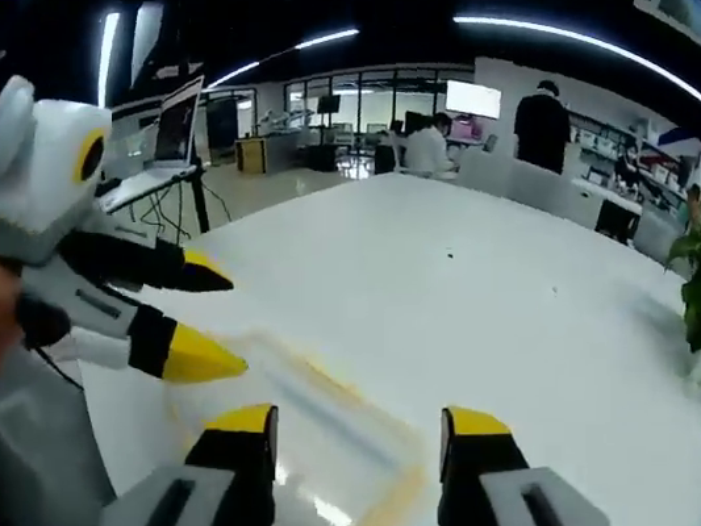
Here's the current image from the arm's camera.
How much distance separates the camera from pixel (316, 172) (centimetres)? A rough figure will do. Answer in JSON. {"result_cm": 457}
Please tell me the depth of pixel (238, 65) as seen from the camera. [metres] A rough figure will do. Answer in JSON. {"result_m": 4.24}
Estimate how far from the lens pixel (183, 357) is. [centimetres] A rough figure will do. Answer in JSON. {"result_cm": 11}
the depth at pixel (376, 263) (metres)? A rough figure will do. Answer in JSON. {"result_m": 0.47}
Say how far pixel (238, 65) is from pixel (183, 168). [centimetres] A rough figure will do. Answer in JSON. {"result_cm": 560}
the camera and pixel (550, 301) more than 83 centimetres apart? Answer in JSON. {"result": false}
